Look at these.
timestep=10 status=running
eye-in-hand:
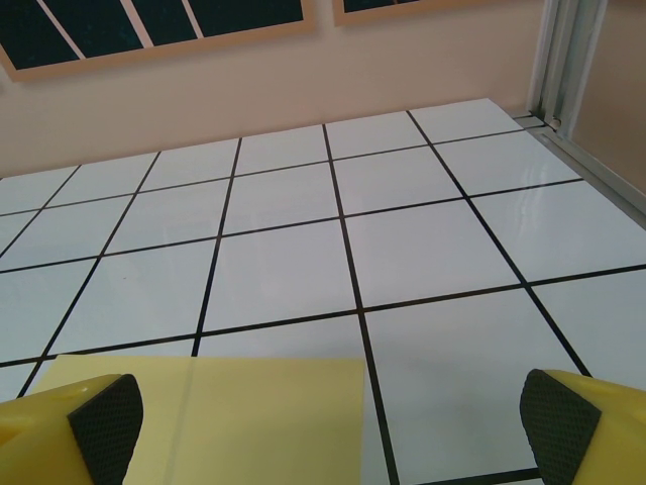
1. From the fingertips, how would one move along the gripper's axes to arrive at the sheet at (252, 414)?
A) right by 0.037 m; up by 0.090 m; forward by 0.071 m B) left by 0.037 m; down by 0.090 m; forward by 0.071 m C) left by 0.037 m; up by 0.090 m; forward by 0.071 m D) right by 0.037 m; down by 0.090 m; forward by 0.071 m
B
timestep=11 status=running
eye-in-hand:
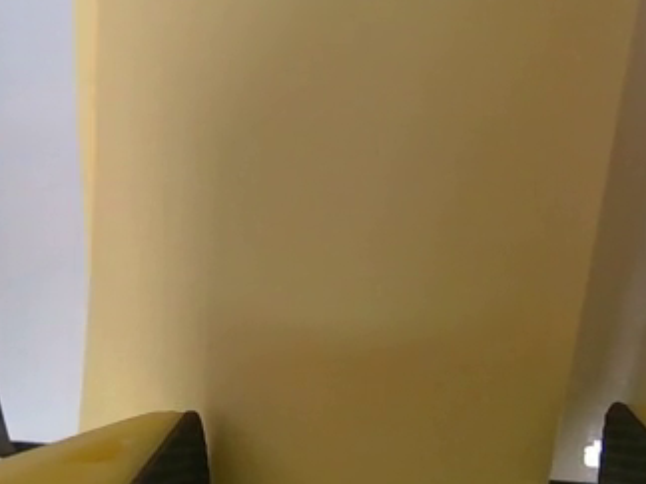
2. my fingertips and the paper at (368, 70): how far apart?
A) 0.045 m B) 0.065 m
A
